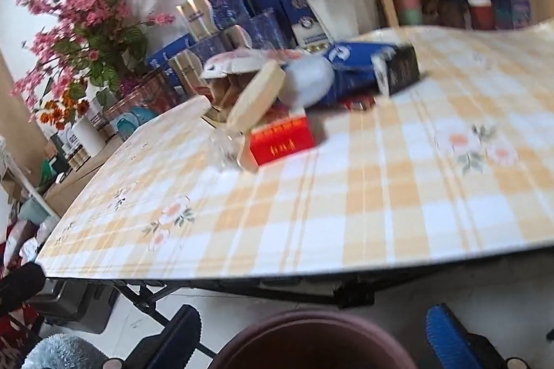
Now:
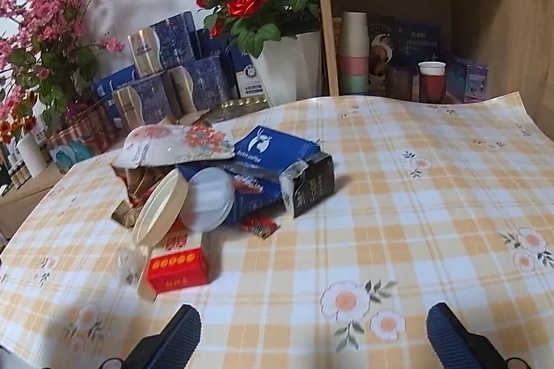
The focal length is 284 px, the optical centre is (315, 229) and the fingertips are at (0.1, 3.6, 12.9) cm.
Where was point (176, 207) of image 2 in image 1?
[275, 88]
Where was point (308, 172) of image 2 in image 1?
[396, 57]
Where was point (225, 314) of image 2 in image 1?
[339, 163]
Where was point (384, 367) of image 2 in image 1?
[511, 184]
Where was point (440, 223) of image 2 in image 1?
[521, 95]
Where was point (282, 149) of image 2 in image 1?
[364, 51]
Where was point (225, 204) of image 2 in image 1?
[326, 77]
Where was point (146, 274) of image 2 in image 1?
[248, 147]
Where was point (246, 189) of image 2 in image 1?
[341, 73]
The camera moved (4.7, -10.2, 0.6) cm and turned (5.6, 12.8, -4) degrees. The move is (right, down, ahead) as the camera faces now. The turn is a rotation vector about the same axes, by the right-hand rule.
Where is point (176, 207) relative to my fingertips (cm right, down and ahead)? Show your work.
In image 1: (275, 88)
Lens distortion: too large to triangulate
Estimated depth ~ 24.3 cm
Right of the camera ~ -13.0 cm
Down from the camera ~ -2.0 cm
Offset = (right, down, depth) - fingertips = (-13.0, -2.0, 24.3) - (0.1, 3.6, 12.9) = (-13.1, -5.6, 11.4) cm
Would the fingertips close on that exact spot? no
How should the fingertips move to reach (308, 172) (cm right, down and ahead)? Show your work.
In image 1: (396, 57)
Lens distortion: too large to triangulate
Estimated depth ~ 28.6 cm
Right of the camera = (x - centre x) * depth / focal length = (308 - 315) * 28.6 / 284 = -0.7 cm
Down from the camera = (y - centre y) * depth / focal length = (172 - 229) * 28.6 / 284 = -5.7 cm
Offset = (right, down, depth) - fingertips = (-0.7, -5.7, 28.6) - (0.1, 3.6, 12.9) = (-0.8, -9.3, 15.7) cm
Would the fingertips close on that exact spot? no
